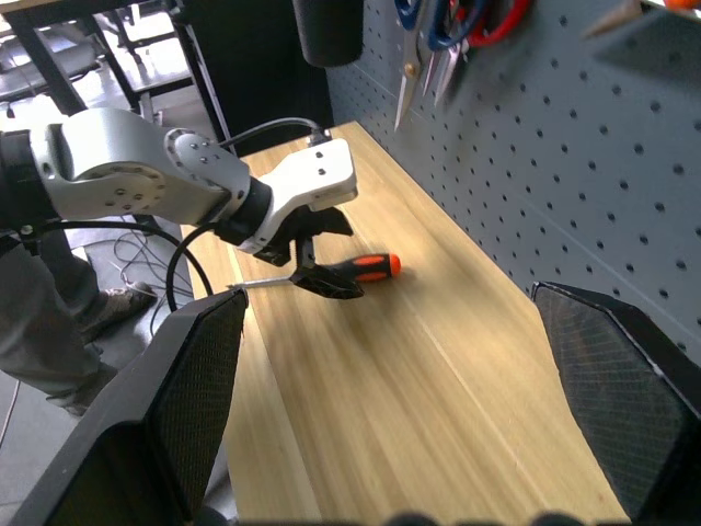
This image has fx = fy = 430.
how far away is the spot at (x=193, y=327) from the camera in this shot
Give it in m. 0.078 meters
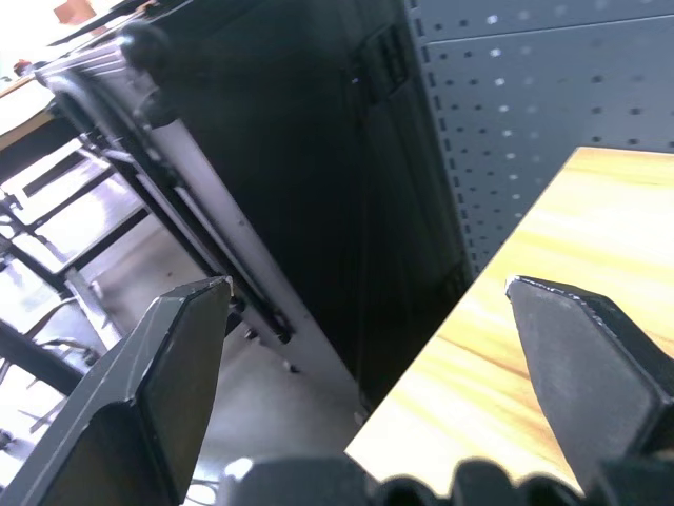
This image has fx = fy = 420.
how far away is the spot at (x=206, y=304) from the camera in this shot
Give it in m. 0.089 meters
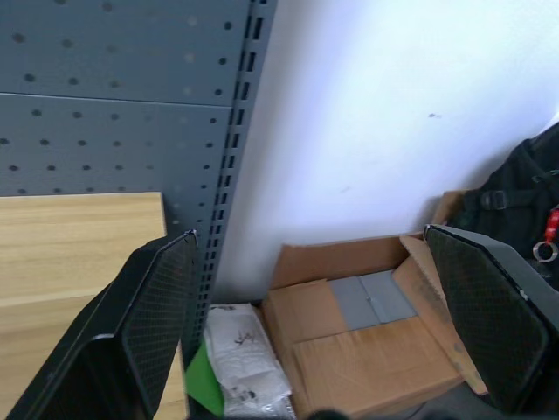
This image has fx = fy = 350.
how far away is the spot at (x=203, y=218) from the camera in this shot
Give it in m. 0.423 meters
